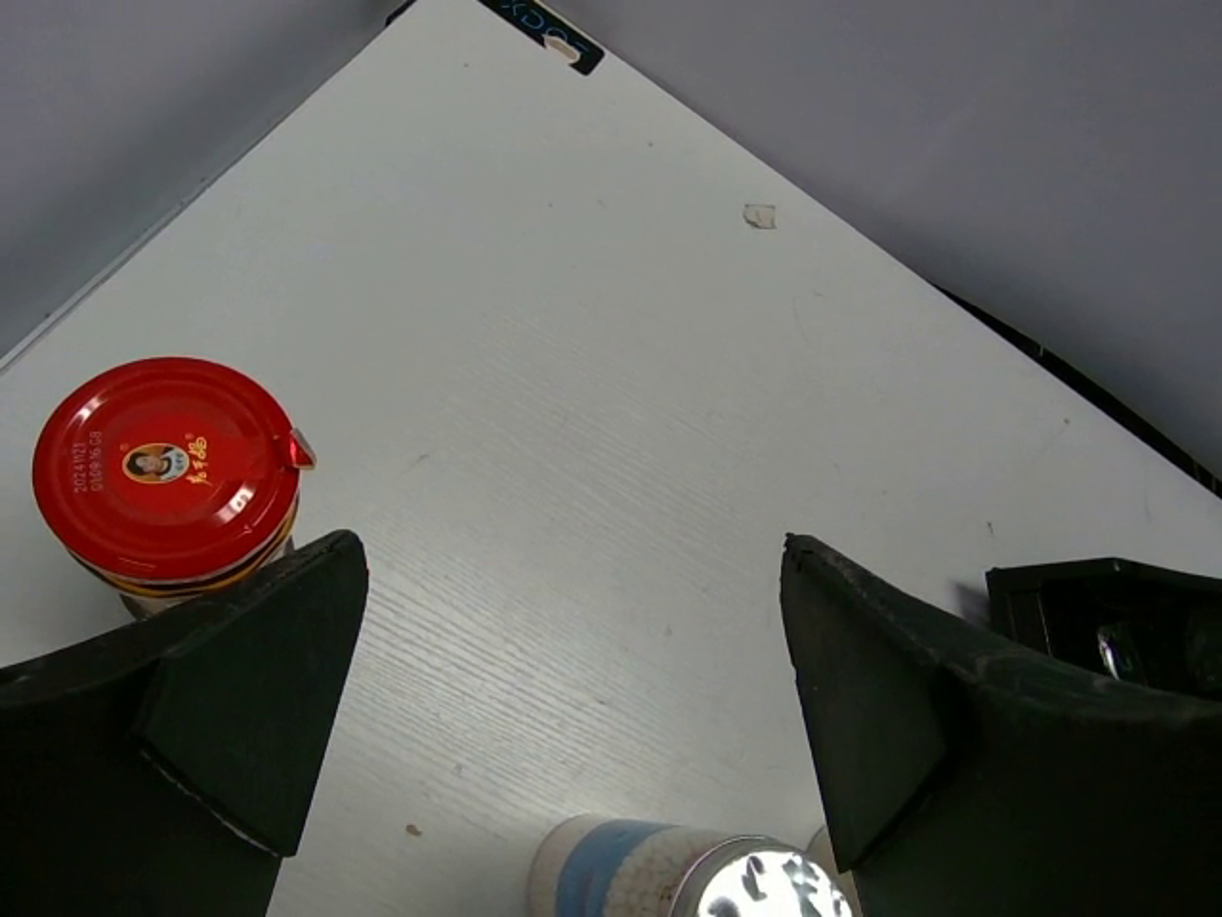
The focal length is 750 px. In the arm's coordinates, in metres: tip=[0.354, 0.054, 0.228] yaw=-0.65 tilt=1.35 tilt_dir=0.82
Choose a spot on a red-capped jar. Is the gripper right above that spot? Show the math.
Red-capped jar: pixel (172, 463)
Where the gripper would land: (392, 696)
Error right in the image ≈ -0.086 m
Error up in the image ≈ 0.039 m
Image right, in the arm's axes = (cos(yaw), sin(yaw)) = (cos(-0.65), sin(-0.65)) = (0.796, -0.605)
Image up, in the arm's axes = (-sin(yaw), cos(yaw)) = (0.605, 0.796)
Move = error right * image right + error up * image up = -0.086 * (0.796, -0.605) + 0.039 * (0.605, 0.796) = (-0.045, 0.083) m
Target = tip + move = (0.354, 0.054) + (-0.045, 0.083) = (0.309, 0.137) m
Length of the move = sqrt((-0.045)^2 + 0.083^2) = 0.094 m
Lined up (within 0.02 m)? 0.094 >= 0.02, so no
